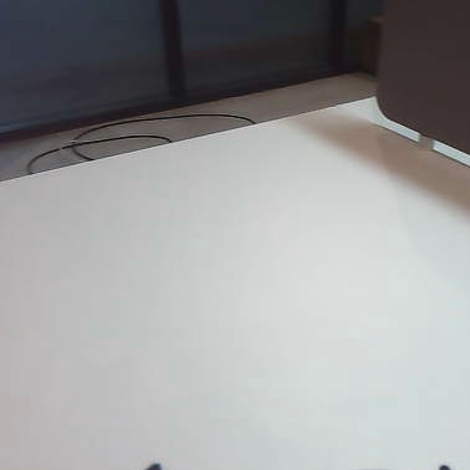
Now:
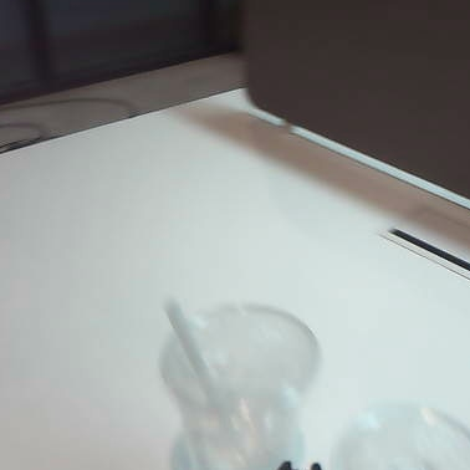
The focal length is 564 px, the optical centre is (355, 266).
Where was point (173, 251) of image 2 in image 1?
[274, 294]
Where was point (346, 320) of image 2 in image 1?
out of view
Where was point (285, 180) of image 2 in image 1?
[422, 208]
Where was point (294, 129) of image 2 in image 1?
[433, 145]
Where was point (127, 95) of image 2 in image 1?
[251, 111]
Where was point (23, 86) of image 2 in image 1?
[154, 99]
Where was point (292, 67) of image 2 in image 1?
[441, 67]
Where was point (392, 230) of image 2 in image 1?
out of view
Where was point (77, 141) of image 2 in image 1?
[181, 147]
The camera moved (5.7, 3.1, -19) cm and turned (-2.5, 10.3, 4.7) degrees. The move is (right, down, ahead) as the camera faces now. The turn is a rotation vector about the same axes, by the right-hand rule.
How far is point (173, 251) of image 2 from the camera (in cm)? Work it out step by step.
Same point in image 1: (274, 294)
Lens distortion: small
Corrected for the turn = (274, 294) rotated by (2.5, -10.3, -4.7) degrees = (169, 281)
Parallax in y = 281 - 251 = 30 px
Pixels from centre = 281 - 266 = 15 px
Depth = (focal length * move down - pixels from centre * move ahead) / parallax = (564 * 3.1 - 15 * (-19)) / 30 = (1748.4 - (-285)) / 30 = 2033.4 / 30 = 67.8 cm
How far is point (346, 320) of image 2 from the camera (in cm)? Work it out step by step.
Same point in image 1: out of view, so can't triangulate
Estimated depth ~ 60.0 cm
